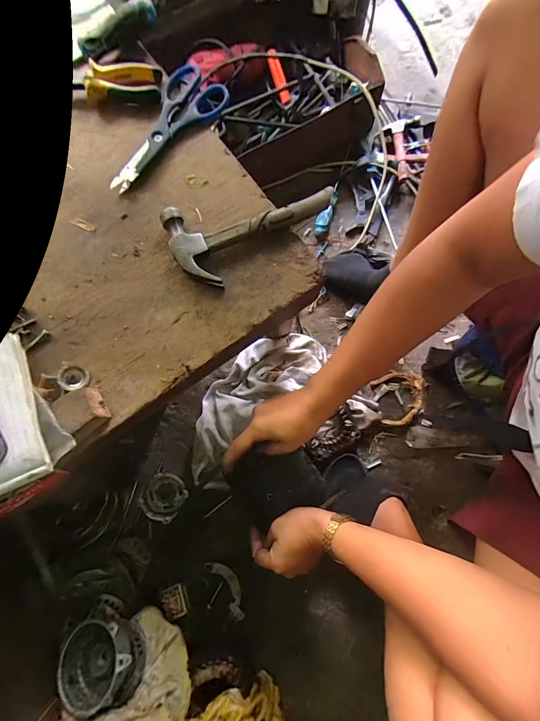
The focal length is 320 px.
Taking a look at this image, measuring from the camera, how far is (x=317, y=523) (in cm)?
40.7

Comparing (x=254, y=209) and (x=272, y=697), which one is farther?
(x=272, y=697)

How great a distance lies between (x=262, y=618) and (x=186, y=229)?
2.251ft

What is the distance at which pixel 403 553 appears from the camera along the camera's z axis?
12.85 inches

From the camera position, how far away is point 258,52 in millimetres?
655

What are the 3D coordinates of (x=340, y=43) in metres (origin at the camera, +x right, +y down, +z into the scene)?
(0.149, -0.666, 0.678)

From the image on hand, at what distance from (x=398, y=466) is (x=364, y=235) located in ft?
1.693

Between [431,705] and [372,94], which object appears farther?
[372,94]

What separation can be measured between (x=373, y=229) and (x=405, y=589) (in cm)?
69.3

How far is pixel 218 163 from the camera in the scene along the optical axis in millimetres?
417

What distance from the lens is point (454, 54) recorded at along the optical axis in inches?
35.18

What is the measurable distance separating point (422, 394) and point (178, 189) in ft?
1.923

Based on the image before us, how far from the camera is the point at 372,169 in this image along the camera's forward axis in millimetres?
749

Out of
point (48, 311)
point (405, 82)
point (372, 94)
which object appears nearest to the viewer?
point (48, 311)

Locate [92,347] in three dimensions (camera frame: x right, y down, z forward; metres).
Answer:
(-0.206, -0.014, 0.373)

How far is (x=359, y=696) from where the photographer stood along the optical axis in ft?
1.839

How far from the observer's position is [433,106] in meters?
0.799

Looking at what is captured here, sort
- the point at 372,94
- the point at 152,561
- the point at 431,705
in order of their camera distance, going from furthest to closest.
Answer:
1. the point at 372,94
2. the point at 152,561
3. the point at 431,705

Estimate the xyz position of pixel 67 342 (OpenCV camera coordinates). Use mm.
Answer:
(-235, -21, 374)

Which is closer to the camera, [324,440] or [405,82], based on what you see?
[324,440]

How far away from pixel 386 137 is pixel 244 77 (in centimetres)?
35.0

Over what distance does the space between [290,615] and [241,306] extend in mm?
598

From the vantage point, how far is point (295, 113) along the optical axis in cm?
69.7
